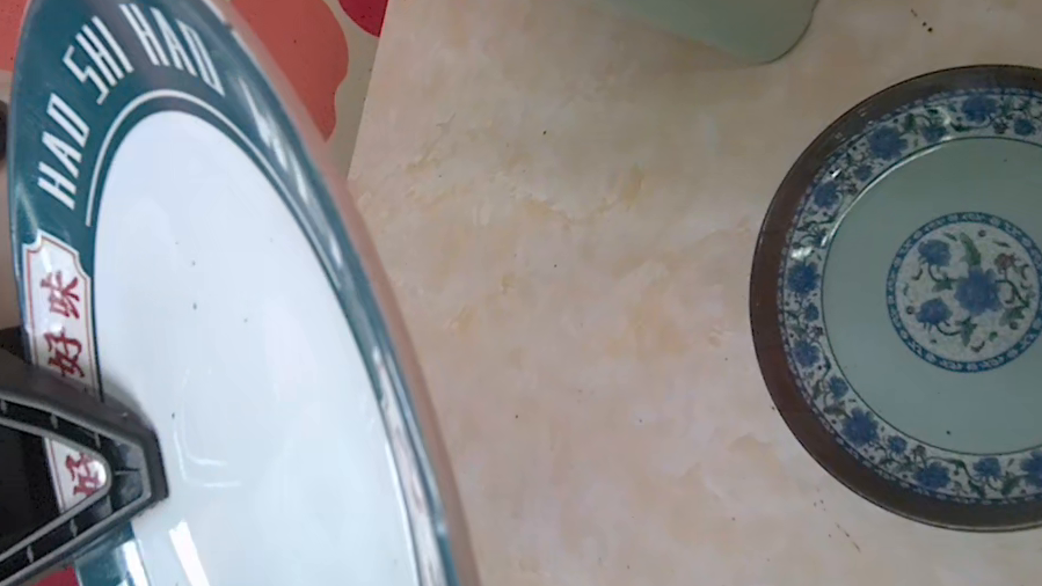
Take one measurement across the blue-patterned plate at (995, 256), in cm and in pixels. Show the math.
Actual span ≈ 14.7 cm
Edge pixels: (990, 66), (990, 528)
Span in pixels = 528 − 66 = 462 px
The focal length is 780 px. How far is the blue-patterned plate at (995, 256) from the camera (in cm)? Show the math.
Distance from the camera = focal length × actual span ÷ span in pixels = 780 × 14.7 ÷ 462 = 24.8 cm
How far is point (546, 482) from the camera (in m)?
0.44
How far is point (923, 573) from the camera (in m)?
0.28
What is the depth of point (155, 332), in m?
0.18
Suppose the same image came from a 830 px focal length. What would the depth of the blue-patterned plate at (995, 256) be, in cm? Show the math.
Distance from the camera = focal length × actual span ÷ span in pixels = 830 × 14.7 ÷ 462 = 26.4 cm
